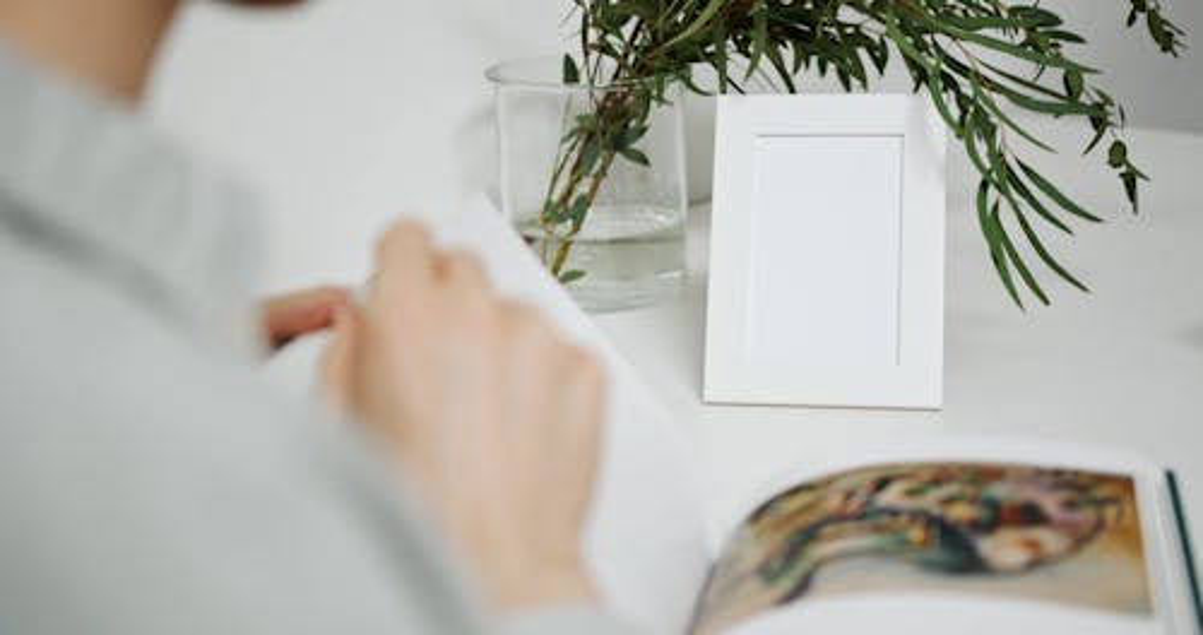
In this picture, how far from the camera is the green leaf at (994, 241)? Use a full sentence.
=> The z-distance from the camera to the green leaf at (994, 241) is 1680 mm.
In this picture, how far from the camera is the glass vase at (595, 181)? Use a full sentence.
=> The z-distance from the camera to the glass vase at (595, 181) is 1761 mm.
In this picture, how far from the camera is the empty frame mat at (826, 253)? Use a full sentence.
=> The z-distance from the camera to the empty frame mat at (826, 253) is 1676 mm.
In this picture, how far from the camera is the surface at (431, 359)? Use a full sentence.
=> The z-distance from the camera to the surface at (431, 359) is 1051 mm.
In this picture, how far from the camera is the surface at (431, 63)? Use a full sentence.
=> The z-distance from the camera to the surface at (431, 63) is 1886 mm.
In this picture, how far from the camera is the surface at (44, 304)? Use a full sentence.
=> The z-distance from the camera to the surface at (44, 304) is 897 mm.
